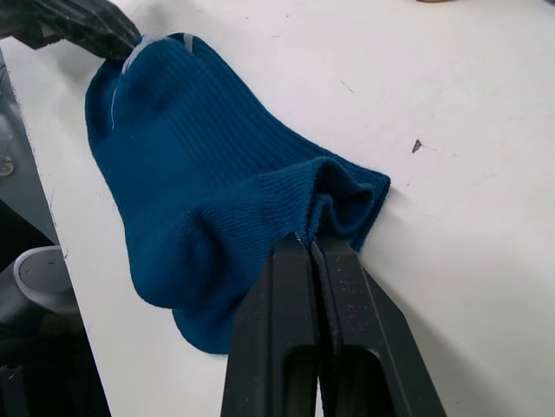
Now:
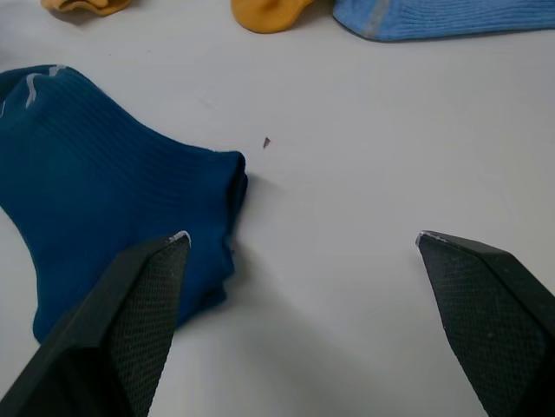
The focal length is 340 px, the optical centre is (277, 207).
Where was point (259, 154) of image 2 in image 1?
[406, 161]
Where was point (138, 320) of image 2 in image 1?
on the gripper
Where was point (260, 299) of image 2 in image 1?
hidden
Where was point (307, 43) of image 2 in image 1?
[485, 19]
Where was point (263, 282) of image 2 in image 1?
hidden
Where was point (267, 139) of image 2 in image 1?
[418, 142]
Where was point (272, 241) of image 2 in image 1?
[411, 275]
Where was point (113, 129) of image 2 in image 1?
[244, 109]
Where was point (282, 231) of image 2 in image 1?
[425, 265]
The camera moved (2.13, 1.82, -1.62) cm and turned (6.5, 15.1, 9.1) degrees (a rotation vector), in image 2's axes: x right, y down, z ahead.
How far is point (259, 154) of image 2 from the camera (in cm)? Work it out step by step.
In image 1: (406, 161)
Lens distortion: small
Corrected for the turn = (406, 161) rotated by (-6.5, -15.1, -9.1) degrees = (305, 190)
Shift in x = 305 − 259 = 46 px
Pixels from centre = 305 − 277 = 28 px
Depth = (focal length × move right − pixels from centre × move ahead) / shift = (340 × 2.13 − 28 × (-1.62)) / 46 = (724.2 − (-45.36)) / 46 = 769.56 / 46 = 16.7 cm
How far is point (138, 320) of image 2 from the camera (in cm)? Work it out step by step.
In image 1: it moves with the camera, so can't triangulate
Depth ≈ 6.5 cm
